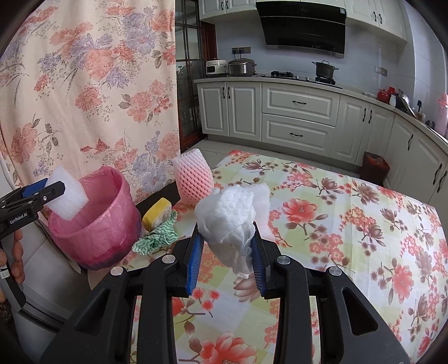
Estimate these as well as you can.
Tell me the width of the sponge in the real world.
About 0.04 m.
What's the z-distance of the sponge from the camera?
About 0.29 m.
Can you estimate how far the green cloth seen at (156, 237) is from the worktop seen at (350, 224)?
About 0.38 m.
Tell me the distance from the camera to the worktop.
About 0.29 m.
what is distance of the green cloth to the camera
About 0.27 m.
